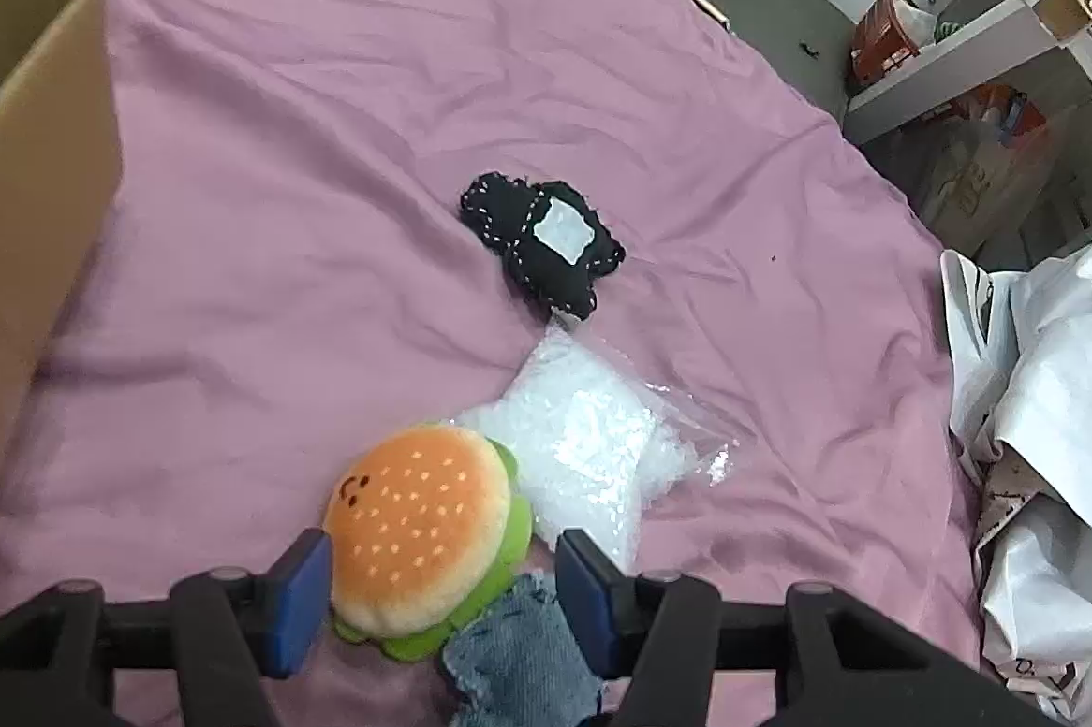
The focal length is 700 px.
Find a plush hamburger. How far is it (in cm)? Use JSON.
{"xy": [425, 521], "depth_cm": 16.9}
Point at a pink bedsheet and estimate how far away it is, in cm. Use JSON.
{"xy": [347, 22], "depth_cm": 29.6}
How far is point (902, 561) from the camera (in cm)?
25.9
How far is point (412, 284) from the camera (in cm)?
24.2
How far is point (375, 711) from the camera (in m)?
0.172
